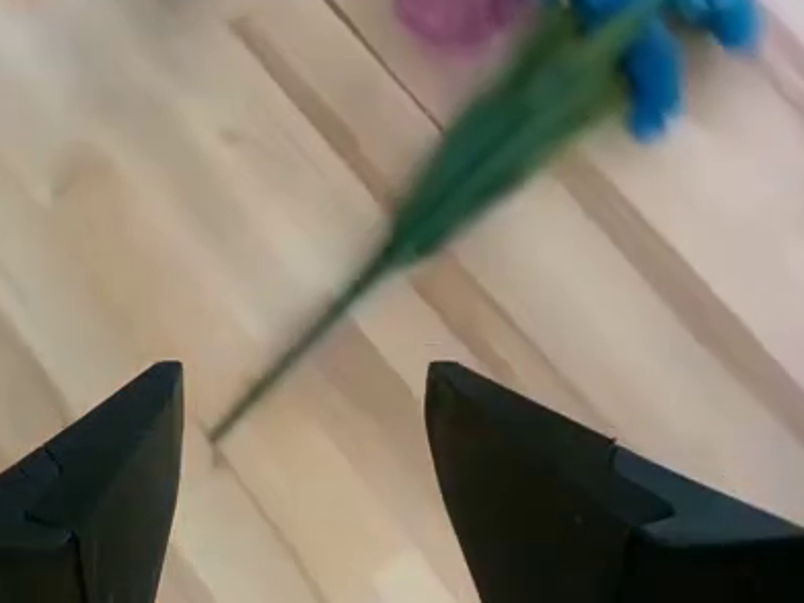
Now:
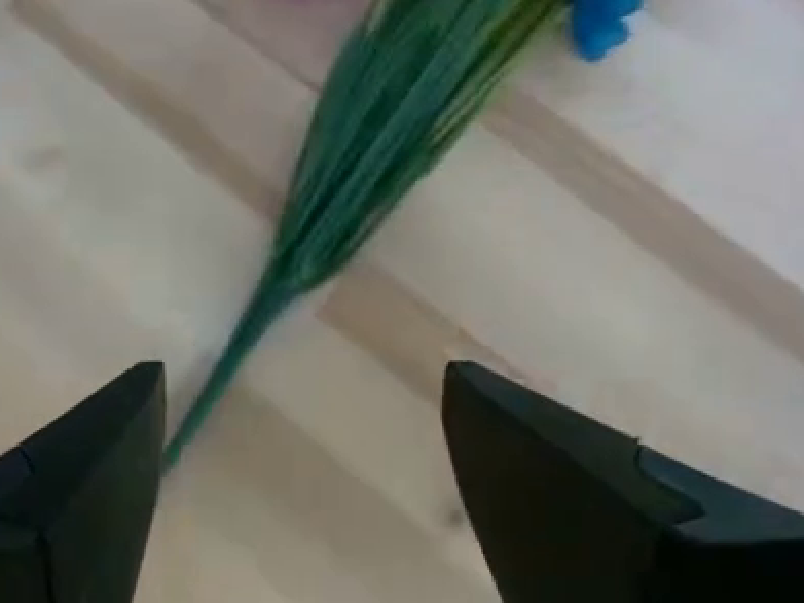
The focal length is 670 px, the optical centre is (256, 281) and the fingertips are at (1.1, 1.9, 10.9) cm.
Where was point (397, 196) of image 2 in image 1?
[482, 213]
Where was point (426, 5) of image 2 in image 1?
[532, 85]
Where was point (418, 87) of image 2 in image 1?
[514, 139]
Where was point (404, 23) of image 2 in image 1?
[513, 95]
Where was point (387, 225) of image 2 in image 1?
[472, 233]
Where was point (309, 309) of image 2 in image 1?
[405, 277]
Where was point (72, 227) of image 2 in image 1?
[249, 191]
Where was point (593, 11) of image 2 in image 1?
[648, 109]
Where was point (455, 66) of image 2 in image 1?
[542, 128]
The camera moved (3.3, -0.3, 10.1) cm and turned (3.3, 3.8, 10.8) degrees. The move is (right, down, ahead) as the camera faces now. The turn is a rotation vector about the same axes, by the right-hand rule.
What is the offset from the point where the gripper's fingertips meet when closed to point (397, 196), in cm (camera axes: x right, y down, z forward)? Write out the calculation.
In image 1: (482, 213)
Lens distortion: small, but the parallax is too slight for a reliable depth
Depth by eye ≈ 21.9 cm
Right of the camera = (x - centre x) · depth / focal length = (397 - 256) · 21.9 / 670 = 4.6 cm
Down from the camera = (y - centre y) · depth / focal length = (196 - 281) · 21.9 / 670 = -2.8 cm
Offset = (right, down, depth) - fingertips = (4.6, -2.8, 21.9) - (1.1, 1.9, 10.9) = (3.5, -4.7, 11.0) cm
Between the fingers? no
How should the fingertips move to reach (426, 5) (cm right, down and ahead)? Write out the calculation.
In image 1: (532, 85)
Lens distortion: small
Corrected for the turn = (532, 85) rotated by (-3.3, -3.8, -10.8) degrees = (441, 88)
Parallax in y = 88 - 5 = 83 px
Pixels from centre = 88 - 281 = -193 px
Depth = (focal length · move down - pixels from centre · move ahead) / parallax = (670 · (-0.3) - (-193) · 10.1) / 83 = (-201 - (-1949.3)) / 83 = 1748.3 / 83 = 21.1 cm
Right of the camera = (x - centre x) · depth / focal length = (426 - 256) · 21.1 / 670 = 5.4 cm
Down from the camera = (y - centre y) · depth / focal length = (5 - 281) · 21.1 / 670 = -8.7 cm
Offset = (right, down, depth) - fingertips = (5.4, -8.7, 21.1) - (1.1, 1.9, 10.9) = (4.3, -10.6, 10.2) cm
Between the fingers? no
